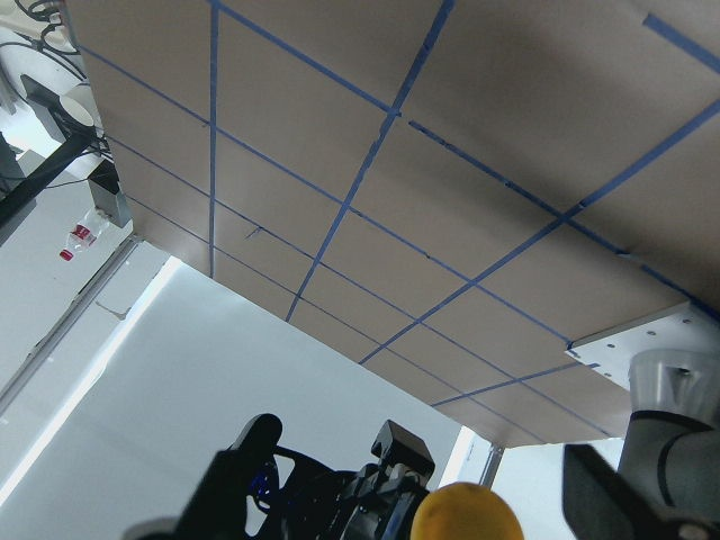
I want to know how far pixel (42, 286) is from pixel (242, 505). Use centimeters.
around 260.4 centimeters
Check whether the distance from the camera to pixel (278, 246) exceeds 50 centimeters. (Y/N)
Y
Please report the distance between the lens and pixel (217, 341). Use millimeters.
around 2331 millimeters
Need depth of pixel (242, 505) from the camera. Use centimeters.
around 14.2 centimeters
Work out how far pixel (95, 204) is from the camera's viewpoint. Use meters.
around 1.379 meters
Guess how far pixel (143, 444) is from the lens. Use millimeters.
around 2175 millimeters
